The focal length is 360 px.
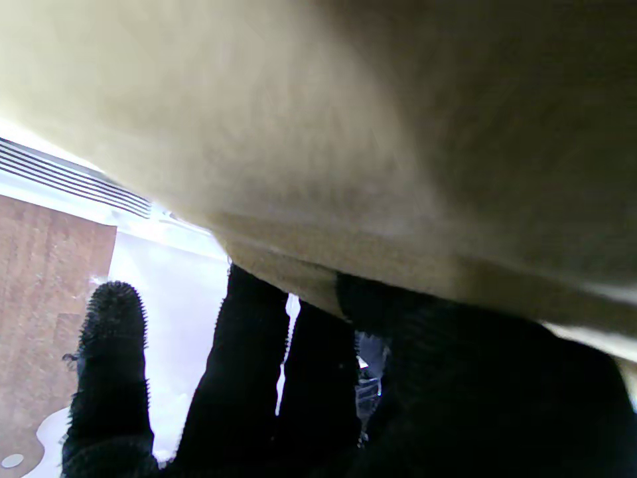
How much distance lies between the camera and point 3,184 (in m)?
0.379

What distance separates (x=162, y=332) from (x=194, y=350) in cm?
8.2

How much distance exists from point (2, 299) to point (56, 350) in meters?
0.088

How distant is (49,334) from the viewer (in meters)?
0.412

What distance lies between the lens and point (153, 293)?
1.791ft

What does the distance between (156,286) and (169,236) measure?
3.32 inches

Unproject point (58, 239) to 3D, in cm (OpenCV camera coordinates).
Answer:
(-31.9, 0.1, 42.5)

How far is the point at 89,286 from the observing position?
458 mm

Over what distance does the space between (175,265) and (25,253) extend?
0.221m

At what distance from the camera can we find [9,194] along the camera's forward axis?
15.07 inches

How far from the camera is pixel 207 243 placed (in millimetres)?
656

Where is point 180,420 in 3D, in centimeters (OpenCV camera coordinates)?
(-22.9, 30.0, 58.0)

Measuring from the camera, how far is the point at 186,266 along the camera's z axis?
608 mm

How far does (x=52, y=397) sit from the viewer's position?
41.1 centimetres

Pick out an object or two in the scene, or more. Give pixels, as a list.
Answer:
- pillowcase [347,132]
